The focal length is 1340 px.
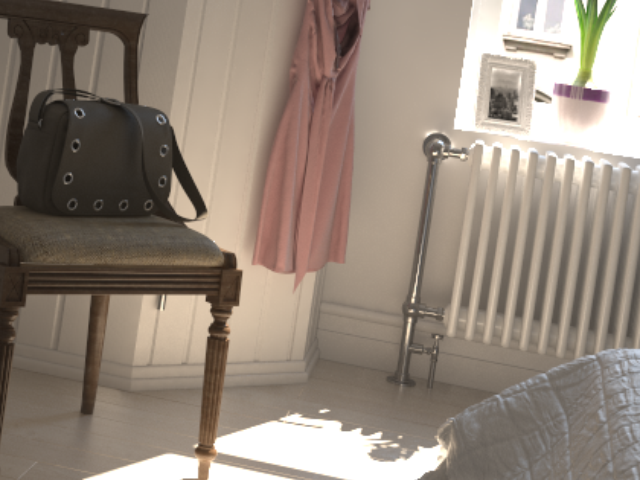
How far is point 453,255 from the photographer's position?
12.5ft

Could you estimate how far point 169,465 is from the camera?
282 cm

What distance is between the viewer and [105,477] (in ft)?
8.83

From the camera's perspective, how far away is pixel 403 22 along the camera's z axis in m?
3.72

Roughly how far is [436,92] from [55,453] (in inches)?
60.4

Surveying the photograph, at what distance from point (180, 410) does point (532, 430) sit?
1.23m

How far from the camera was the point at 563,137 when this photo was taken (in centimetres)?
378

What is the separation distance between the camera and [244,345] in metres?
3.47

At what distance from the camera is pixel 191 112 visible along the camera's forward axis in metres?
3.21

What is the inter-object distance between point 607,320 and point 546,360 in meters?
0.26

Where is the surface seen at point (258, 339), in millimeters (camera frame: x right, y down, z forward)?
(-158, 246, 3498)

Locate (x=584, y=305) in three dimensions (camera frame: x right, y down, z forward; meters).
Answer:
(0.68, 0.16, 3.61)

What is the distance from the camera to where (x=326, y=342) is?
3.86 meters

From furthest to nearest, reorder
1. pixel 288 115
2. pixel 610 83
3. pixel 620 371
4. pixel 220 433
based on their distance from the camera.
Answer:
pixel 610 83, pixel 288 115, pixel 220 433, pixel 620 371

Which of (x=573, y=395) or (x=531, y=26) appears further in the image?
(x=531, y=26)

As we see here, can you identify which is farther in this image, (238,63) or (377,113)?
(377,113)

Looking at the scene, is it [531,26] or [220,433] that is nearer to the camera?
[220,433]

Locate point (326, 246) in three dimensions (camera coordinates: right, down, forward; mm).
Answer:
(17, 13, 3531)

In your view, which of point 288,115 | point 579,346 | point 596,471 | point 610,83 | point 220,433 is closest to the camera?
point 596,471

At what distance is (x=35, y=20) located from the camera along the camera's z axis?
112 inches

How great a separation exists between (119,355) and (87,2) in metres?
0.85

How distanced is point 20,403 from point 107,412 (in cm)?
19

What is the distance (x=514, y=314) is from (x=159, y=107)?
1119 mm
